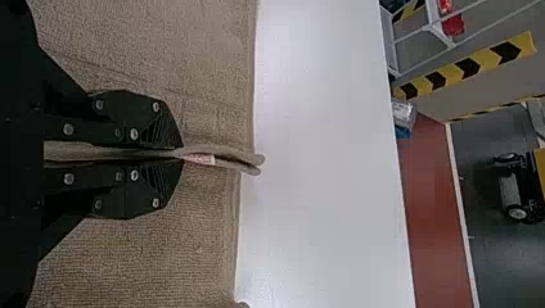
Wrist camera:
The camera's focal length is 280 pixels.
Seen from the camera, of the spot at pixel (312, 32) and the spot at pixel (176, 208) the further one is the spot at pixel (312, 32).
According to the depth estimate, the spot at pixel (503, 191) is 325.9 cm from the camera.
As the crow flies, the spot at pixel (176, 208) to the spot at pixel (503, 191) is 412.7 cm.
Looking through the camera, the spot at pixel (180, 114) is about 22.5 cm away.
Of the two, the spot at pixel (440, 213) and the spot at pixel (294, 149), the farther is the spot at pixel (440, 213).
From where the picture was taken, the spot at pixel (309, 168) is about 29.6 cm away.
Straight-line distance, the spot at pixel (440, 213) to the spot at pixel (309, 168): 239.3 cm.
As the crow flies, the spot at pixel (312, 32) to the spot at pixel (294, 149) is 16.3 cm.
